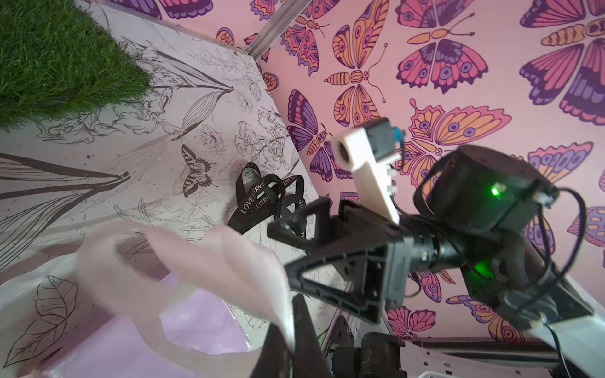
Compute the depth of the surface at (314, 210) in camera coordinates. 0.241 m
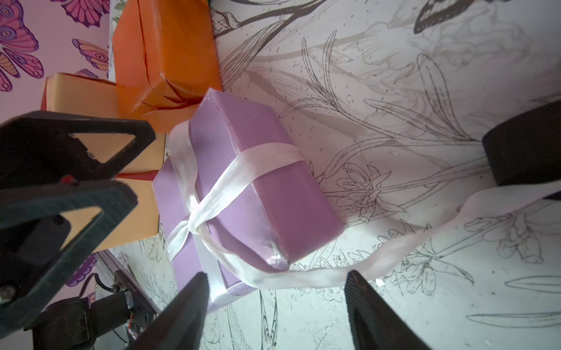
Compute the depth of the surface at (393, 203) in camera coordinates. 0.147 m
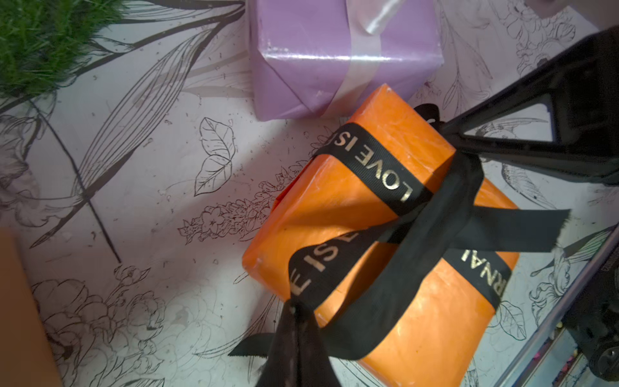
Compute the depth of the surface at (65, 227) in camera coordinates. 0.165 m
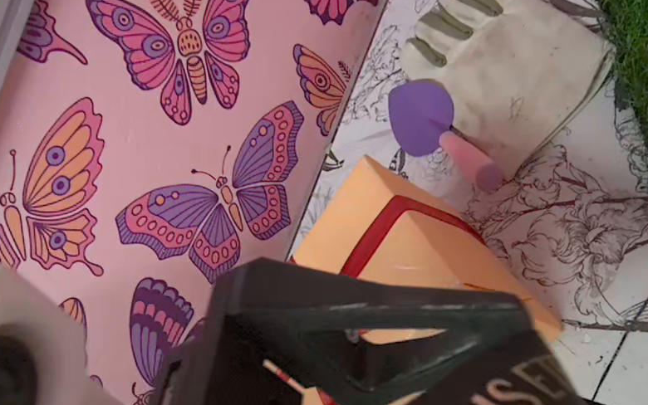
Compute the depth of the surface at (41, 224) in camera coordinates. 0.663 m
